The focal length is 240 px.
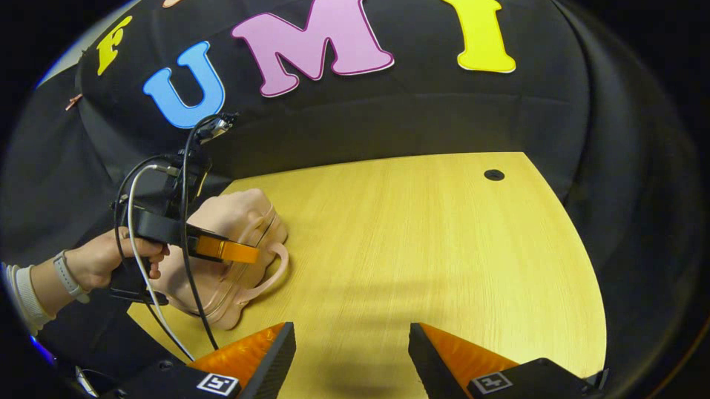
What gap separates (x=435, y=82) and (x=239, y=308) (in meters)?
0.728

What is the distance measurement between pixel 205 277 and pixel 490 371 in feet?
1.346

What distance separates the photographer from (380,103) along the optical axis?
58.9cm

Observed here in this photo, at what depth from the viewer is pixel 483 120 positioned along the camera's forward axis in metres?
0.561

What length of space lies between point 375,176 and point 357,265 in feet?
1.091

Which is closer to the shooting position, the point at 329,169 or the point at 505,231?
the point at 505,231

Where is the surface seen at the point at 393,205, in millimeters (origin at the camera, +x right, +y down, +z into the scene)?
(92, 16, 561)

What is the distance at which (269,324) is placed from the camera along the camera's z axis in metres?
0.359

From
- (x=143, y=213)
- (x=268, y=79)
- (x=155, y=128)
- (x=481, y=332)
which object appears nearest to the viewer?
(x=143, y=213)

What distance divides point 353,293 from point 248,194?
1.001 ft

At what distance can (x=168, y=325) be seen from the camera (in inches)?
14.92

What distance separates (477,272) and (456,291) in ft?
0.182

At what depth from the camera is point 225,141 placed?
739 mm

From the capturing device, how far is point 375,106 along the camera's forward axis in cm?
59.9

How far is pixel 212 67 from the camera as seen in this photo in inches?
20.11

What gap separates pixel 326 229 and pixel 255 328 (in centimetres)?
29.9

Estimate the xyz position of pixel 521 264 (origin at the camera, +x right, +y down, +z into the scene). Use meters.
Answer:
(0.297, 0.119, 0.329)

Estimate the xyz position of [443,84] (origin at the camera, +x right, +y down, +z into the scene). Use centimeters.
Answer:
(22.5, -33.7, 51.2)

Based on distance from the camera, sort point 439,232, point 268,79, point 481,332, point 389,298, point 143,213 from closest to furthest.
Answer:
point 143,213, point 481,332, point 389,298, point 439,232, point 268,79

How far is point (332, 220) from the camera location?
1.887 feet

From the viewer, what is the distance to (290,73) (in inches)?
21.21

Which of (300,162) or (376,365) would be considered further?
(300,162)

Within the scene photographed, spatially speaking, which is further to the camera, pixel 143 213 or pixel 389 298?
pixel 389 298
